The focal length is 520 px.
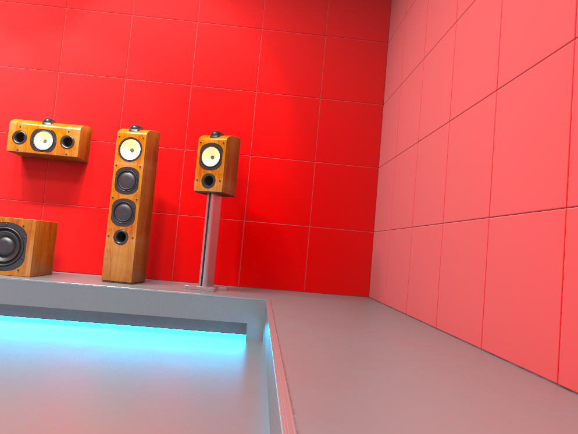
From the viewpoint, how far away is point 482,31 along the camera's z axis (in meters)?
2.21

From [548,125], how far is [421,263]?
126 centimetres

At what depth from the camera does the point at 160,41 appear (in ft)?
13.0

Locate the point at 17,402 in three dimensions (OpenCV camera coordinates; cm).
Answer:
(-87, 60, 166)

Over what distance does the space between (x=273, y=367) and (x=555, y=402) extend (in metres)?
0.70

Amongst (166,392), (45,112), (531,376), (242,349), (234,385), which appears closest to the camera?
(531,376)

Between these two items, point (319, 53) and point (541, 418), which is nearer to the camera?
point (541, 418)

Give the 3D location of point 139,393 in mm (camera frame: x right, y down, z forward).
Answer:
(-540, 637, 1862)

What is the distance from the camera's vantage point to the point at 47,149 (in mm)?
3636

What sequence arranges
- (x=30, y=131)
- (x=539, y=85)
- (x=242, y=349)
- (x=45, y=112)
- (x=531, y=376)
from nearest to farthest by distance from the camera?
(x=531, y=376) < (x=539, y=85) < (x=242, y=349) < (x=30, y=131) < (x=45, y=112)

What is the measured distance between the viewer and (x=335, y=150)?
3991 millimetres

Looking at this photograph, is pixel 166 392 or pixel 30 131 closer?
pixel 166 392

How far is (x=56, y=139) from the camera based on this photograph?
12.0 feet

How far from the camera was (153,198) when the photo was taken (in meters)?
3.89

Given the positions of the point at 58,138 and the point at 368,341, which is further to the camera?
the point at 58,138

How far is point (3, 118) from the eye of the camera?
386 centimetres

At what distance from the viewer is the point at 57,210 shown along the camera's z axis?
3.85 m

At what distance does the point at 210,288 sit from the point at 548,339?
7.16ft

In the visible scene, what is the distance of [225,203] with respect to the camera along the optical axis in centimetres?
392

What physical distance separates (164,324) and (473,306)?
6.48 ft

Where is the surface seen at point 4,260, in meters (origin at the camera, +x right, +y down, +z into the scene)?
(-1.77, 0.27, 3.21)

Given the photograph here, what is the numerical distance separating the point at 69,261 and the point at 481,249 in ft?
9.84

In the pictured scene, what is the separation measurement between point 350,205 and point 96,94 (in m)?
2.12
